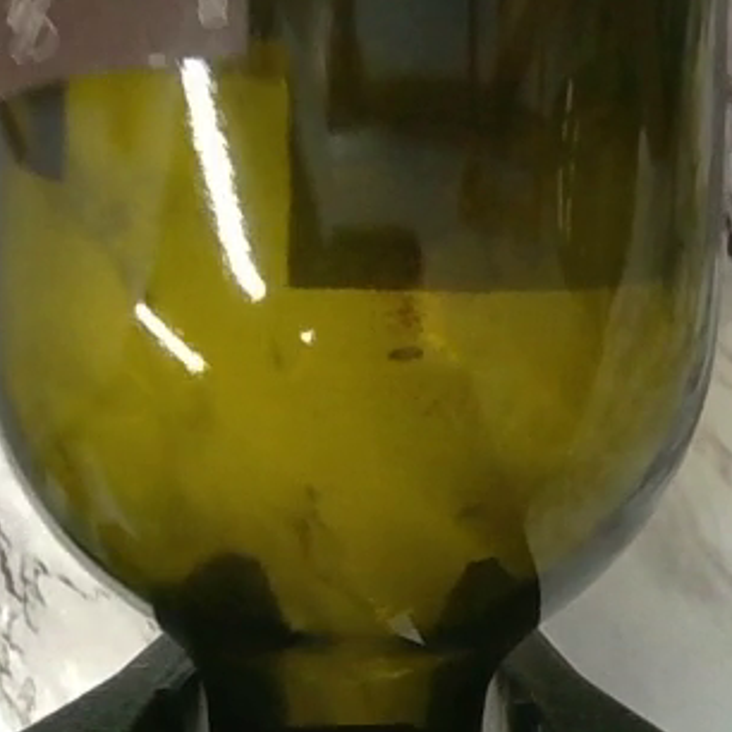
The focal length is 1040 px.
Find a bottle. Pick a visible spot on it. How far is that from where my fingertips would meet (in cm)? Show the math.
Where the fingertips would meet: at (363, 615), depth ≈ 14.9 cm
Bottle: at (348, 238), depth ≈ 8.2 cm
Forward = object depth - fingertip depth = 8.2 - 14.9 = -6.7 cm
Right of the fingertips ≈ 0.1 cm
Down from the fingertips ≈ -3.8 cm
Straight-line distance = √(forward² + right² + down²) = √((-6.7)² + 0.1² + (-3.8)²) = 7.7 cm
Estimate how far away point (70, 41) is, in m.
0.084
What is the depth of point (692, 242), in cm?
9.7
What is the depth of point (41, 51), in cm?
8.6
